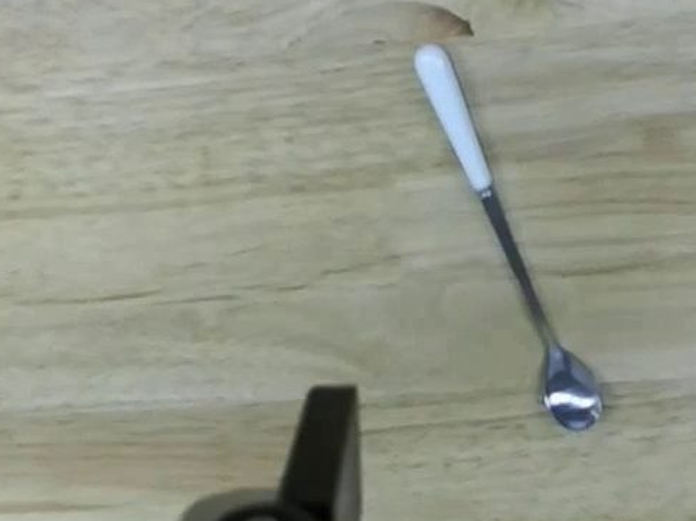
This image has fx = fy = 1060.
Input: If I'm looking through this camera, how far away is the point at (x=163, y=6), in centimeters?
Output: about 42.8 cm
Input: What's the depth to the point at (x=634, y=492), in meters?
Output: about 0.469 m
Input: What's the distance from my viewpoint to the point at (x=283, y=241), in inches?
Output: about 17.8 in
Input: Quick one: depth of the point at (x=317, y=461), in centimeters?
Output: about 13.2 cm
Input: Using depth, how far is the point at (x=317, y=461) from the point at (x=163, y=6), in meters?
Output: about 0.328 m
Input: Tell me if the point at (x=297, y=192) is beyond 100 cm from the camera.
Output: no
